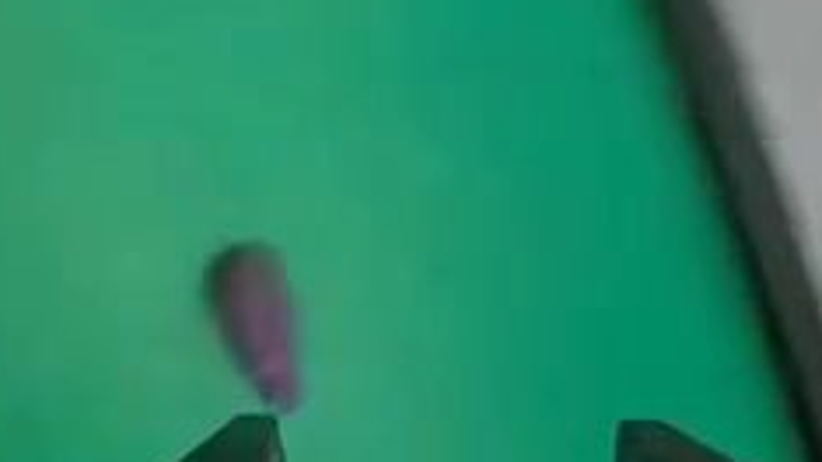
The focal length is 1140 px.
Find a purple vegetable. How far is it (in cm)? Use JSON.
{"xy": [253, 302], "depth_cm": 38.6}
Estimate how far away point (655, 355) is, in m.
0.442
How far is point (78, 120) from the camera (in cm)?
40.1
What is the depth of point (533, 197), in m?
0.439
